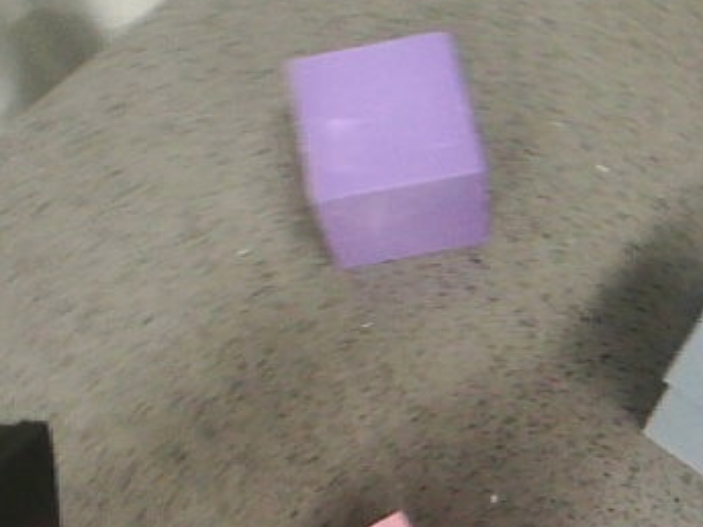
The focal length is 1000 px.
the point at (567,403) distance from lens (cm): 35.8
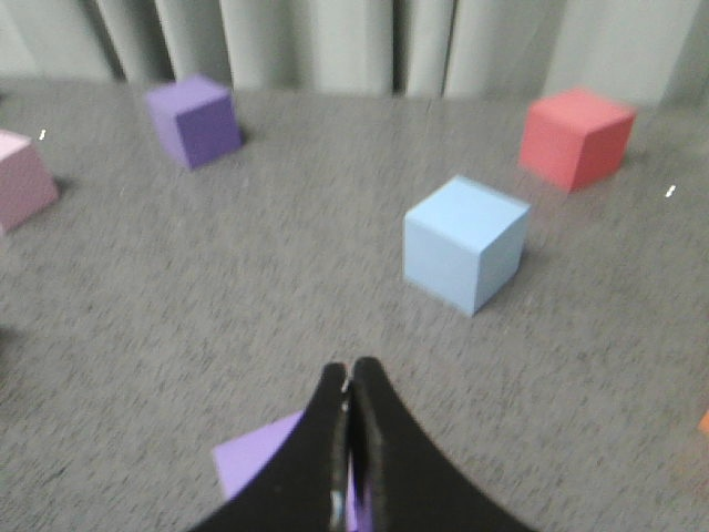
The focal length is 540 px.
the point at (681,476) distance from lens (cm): 28.7
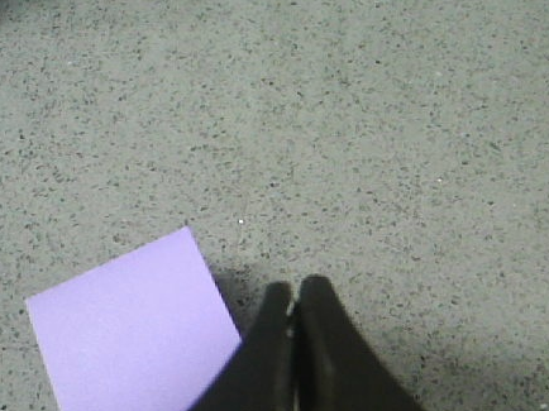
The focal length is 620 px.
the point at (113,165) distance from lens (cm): 31.5
